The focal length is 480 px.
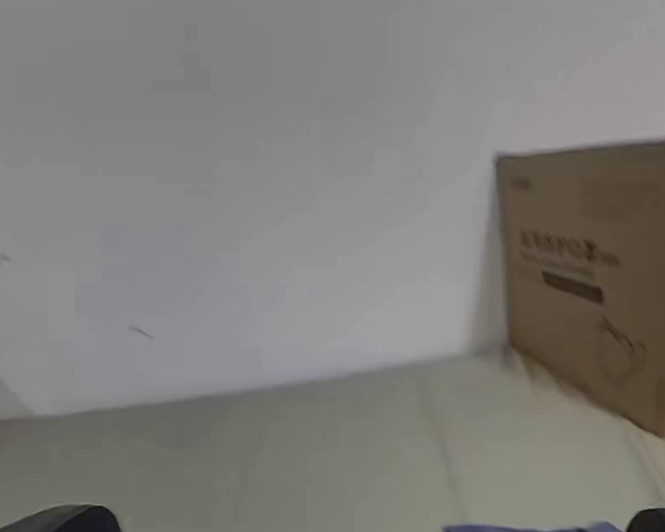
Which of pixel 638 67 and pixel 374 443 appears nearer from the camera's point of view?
pixel 374 443

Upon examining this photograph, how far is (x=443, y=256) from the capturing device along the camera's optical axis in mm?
1189

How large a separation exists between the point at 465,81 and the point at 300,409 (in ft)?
2.897

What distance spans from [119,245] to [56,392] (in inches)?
16.20

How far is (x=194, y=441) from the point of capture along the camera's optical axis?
0.885 metres

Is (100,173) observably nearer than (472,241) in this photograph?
Yes

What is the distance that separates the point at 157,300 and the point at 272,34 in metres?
0.673

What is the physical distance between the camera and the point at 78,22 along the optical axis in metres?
0.965

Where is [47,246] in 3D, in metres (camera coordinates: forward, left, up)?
(1.028, 0.677, 0.051)

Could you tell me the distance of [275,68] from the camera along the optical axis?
3.486ft

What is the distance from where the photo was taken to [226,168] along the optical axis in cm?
107.6

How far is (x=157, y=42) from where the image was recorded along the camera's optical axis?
1.007 m

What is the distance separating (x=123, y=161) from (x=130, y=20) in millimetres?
335

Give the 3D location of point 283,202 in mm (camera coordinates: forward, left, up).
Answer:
(1108, 115, 147)

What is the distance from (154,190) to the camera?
105.6cm

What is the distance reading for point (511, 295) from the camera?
1201 mm

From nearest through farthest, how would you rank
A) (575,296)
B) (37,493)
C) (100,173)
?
(37,493) < (575,296) < (100,173)

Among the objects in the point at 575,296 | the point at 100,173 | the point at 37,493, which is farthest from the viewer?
the point at 100,173

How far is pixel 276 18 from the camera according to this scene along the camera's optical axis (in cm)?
104.3

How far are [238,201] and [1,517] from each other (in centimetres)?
81.2

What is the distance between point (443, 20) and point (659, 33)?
790 mm

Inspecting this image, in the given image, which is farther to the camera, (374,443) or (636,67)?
(636,67)

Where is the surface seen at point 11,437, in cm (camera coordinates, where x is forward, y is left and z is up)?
(93.3, 76.0, -38.7)
